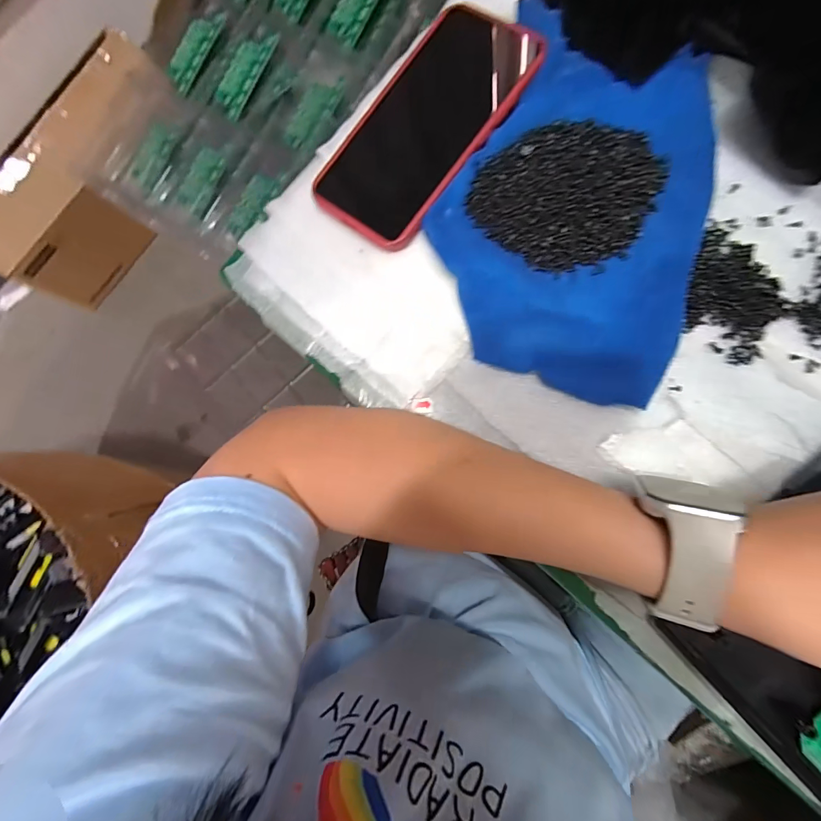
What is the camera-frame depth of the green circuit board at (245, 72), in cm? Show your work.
Edges: (274, 35), (228, 117)
Physical size parallel to the image plane ≈ 13.3 cm
Apparent size = √((274 − 228)² + (117 − 35)²) = 94 px
Focal length ≈ 400 px
Distance = focal length × physical size ÷ apparent size = 400 × 13.3 ÷ 94 = 56.6 cm
